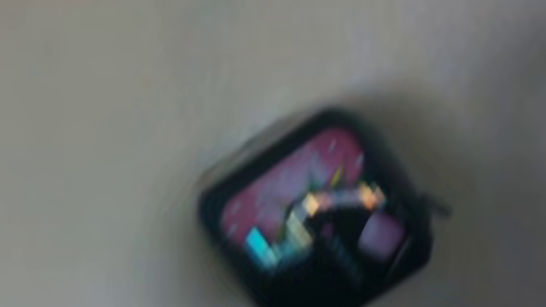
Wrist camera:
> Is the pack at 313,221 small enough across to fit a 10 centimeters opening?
Yes
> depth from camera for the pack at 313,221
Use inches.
Around 5.9 inches.
